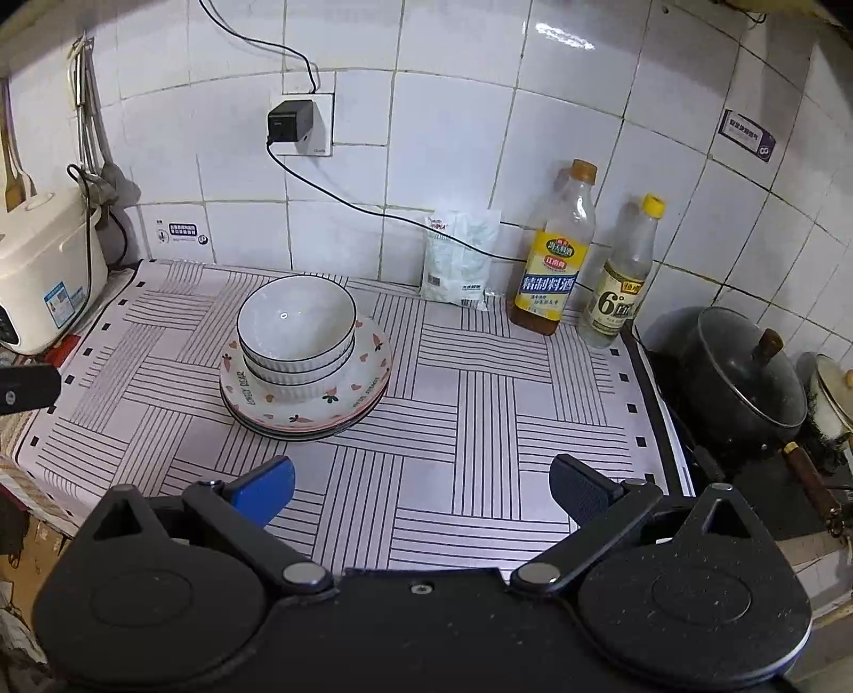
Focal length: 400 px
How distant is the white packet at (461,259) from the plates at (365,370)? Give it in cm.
Straight line: 20.5 cm.
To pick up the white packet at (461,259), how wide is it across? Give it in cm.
Approximately 9.3 cm.
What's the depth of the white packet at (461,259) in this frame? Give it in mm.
Close to 524 mm.
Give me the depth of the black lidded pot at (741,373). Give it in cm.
Looks like 46.8 cm.
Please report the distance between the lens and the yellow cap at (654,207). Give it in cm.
I'd estimate 40.9 cm.
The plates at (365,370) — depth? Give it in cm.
The depth is 44.9 cm.
